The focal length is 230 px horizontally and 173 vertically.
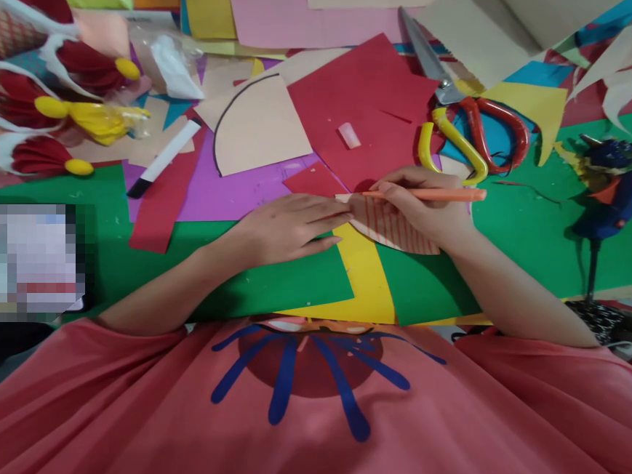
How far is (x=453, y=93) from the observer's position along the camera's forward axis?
23.0 centimetres

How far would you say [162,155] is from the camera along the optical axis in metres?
0.23

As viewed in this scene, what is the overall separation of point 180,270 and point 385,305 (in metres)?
0.24

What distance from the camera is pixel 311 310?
286 mm

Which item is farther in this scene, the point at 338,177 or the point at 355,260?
the point at 355,260

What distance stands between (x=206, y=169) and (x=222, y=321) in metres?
0.23

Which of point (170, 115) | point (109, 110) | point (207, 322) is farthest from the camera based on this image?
point (207, 322)

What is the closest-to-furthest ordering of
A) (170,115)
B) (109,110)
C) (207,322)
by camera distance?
(109,110)
(170,115)
(207,322)

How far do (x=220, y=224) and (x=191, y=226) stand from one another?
0.108 ft

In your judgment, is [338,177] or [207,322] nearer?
[338,177]

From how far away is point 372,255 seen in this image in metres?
0.27

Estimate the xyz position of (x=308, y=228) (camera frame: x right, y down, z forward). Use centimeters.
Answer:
(-0.7, -1.0, 21.1)

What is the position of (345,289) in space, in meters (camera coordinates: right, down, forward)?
(0.035, 0.082, 0.276)

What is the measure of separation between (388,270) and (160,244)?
0.868 feet

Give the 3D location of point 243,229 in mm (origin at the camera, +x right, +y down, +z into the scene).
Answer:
(-69, -10, 215)

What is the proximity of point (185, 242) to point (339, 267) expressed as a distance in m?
0.18

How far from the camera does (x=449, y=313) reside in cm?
30.2

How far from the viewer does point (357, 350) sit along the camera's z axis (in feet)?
0.71

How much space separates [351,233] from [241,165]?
0.15 m

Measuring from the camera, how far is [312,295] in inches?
10.83

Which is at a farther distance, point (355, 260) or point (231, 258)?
point (355, 260)

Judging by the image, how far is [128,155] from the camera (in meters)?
0.24

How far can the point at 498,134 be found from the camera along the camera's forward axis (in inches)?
9.67
